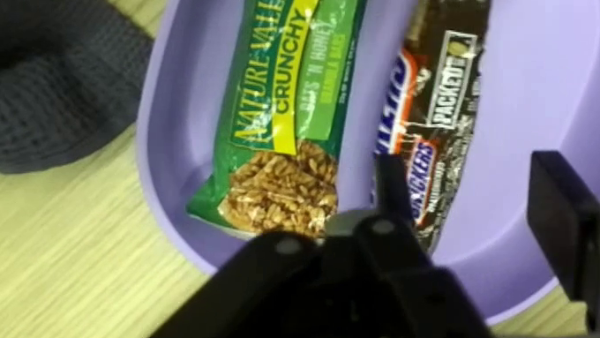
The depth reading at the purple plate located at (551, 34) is 26.2 cm.
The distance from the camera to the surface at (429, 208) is 25.3 cm.
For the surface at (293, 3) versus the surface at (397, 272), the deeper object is the surface at (293, 3).
